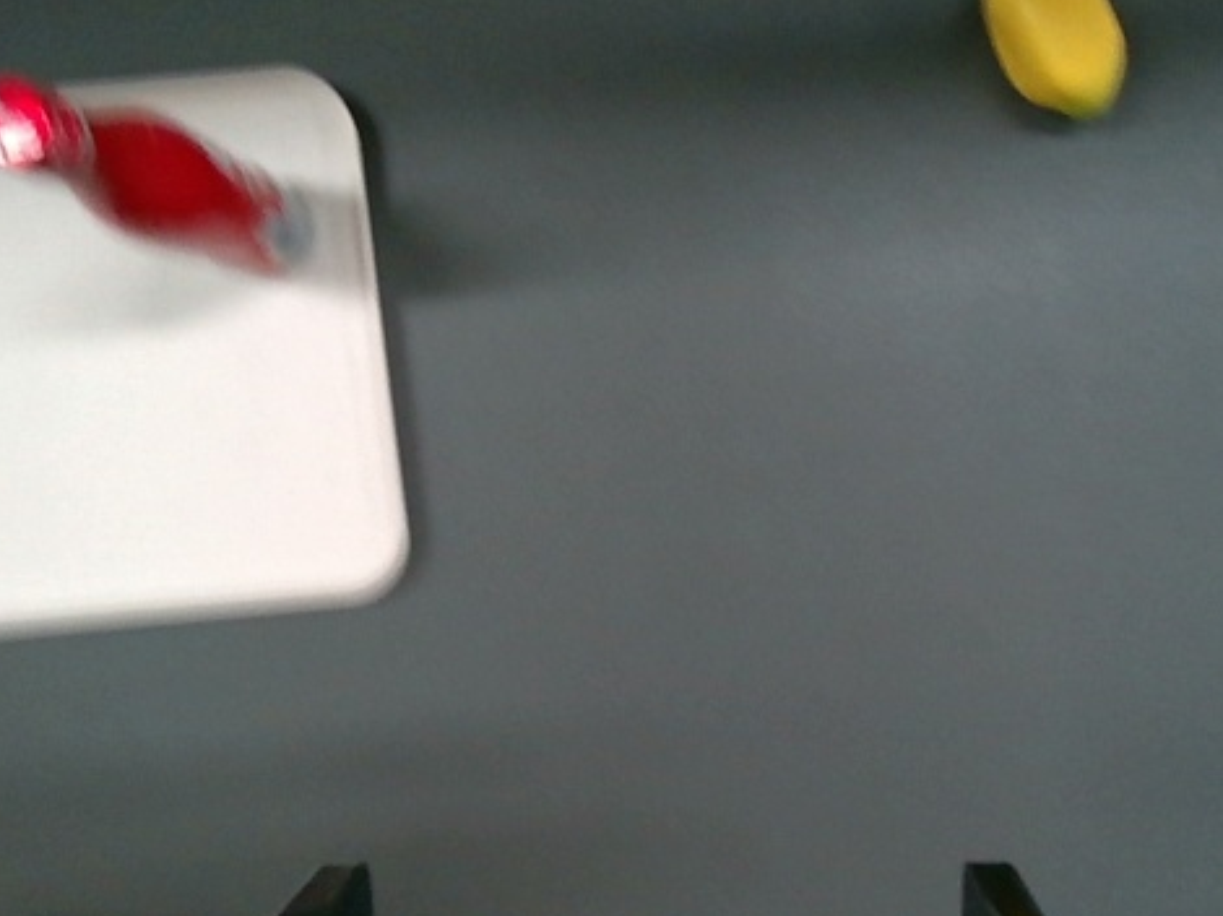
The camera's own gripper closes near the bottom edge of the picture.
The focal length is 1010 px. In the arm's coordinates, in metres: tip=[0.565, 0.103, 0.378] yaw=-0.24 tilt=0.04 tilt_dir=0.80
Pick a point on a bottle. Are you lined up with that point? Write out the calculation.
Bottle: pixel (139, 170)
Spot straight below the gripper: (690, 572)
Offset right in the picture ≈ -0.206 m
Offset up in the picture ≈ 0.177 m
Picture right, in the arm's axes = (cos(yaw), sin(yaw)) = (cos(-0.24), sin(-0.24)) = (0.971, -0.238)
Picture up, in the arm's axes = (-sin(yaw), cos(yaw)) = (0.238, 0.971)
Move = offset right * picture right + offset up * picture up = -0.206 * (0.971, -0.238) + 0.177 * (0.238, 0.971) = (-0.158, 0.221) m
Target = tip + move = (0.565, 0.103) + (-0.158, 0.221) = (0.407, 0.324) m
Length of the move = sqrt((-0.158)^2 + 0.221^2) = 0.272 m
Lined up (within 0.02 m)? 0.272 >= 0.02, so no
